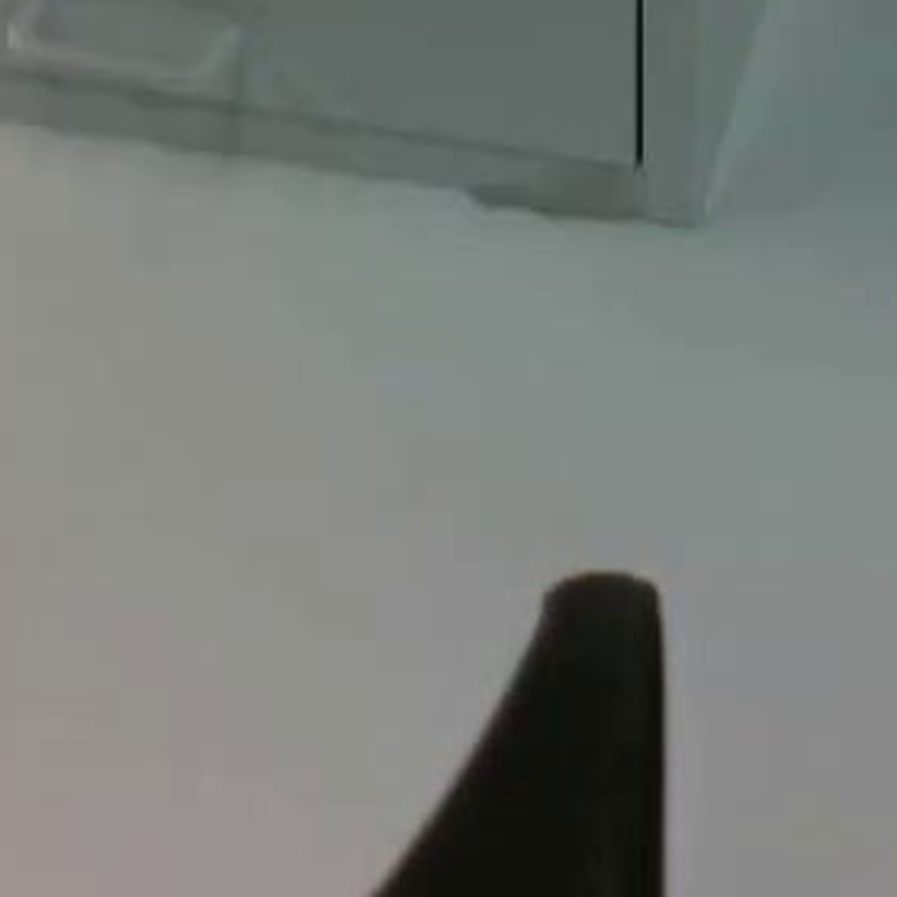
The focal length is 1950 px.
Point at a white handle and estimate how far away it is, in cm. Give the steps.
Location: (178, 53)
Edges: (9, 29), (238, 63)
Size in pixels = √((238 − 9)² + (63 − 29)²) = 232 px
Real size ≈ 7.3 cm
Depth = focal length × real size ÷ size in pixels = 1950 × 7.3 ÷ 232 = 61.4 cm
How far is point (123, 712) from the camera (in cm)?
49.1
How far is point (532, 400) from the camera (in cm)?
56.5
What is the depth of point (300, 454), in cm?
55.0
